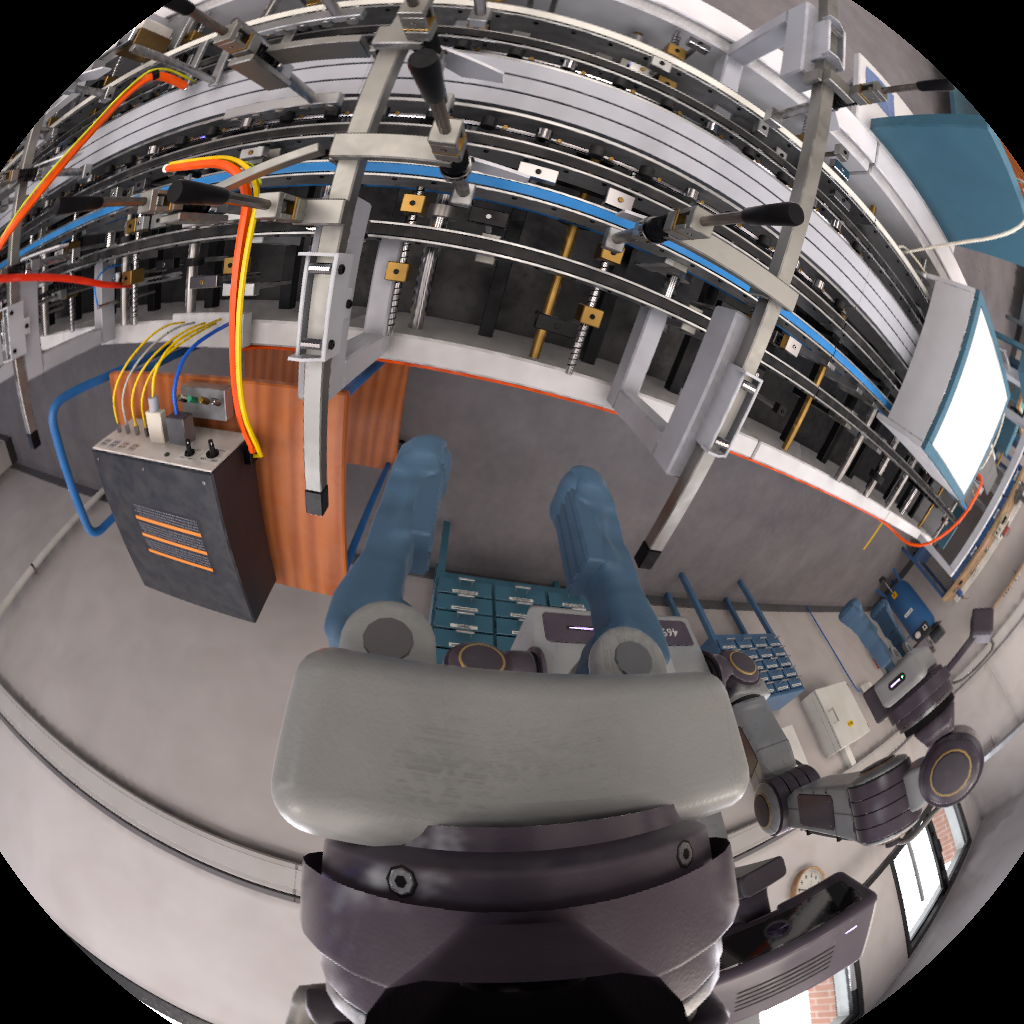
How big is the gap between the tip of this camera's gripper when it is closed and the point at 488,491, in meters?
1.742

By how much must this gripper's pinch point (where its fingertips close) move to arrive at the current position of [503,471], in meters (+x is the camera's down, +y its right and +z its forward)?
(-0.187, -0.038, 1.674)

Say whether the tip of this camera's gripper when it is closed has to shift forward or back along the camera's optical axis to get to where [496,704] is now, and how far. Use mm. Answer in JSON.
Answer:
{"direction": "back", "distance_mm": 79}

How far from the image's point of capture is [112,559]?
1.298 m

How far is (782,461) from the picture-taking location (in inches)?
38.46

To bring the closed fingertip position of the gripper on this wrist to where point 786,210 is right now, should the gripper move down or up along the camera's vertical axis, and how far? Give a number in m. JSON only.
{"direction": "up", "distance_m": 0.195}

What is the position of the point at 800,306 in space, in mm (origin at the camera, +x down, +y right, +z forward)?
(-541, 760, 659)

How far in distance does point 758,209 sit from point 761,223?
0.039ft

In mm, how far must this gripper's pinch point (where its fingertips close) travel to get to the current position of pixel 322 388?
406

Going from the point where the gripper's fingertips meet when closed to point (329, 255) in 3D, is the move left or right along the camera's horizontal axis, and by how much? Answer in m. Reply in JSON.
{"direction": "left", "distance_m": 0.198}

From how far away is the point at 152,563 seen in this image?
61.2 centimetres

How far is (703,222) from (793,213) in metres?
0.127

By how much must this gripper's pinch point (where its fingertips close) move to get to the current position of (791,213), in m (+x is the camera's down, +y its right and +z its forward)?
(-0.193, 0.194, 0.018)

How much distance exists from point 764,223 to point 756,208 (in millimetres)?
14

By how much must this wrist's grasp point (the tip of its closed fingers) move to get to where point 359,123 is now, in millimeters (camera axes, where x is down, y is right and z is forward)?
(-421, -166, 98)

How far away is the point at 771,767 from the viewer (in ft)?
1.068

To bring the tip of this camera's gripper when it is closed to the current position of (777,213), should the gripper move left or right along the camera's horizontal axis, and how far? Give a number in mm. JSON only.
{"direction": "right", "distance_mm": 189}

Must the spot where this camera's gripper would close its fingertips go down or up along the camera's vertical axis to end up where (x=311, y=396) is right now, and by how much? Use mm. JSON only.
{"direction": "up", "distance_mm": 139}

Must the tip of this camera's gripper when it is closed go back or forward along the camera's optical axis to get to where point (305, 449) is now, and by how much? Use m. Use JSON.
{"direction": "forward", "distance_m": 0.337}

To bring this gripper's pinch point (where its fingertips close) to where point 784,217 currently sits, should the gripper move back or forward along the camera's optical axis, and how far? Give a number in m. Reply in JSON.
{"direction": "forward", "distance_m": 0.024}
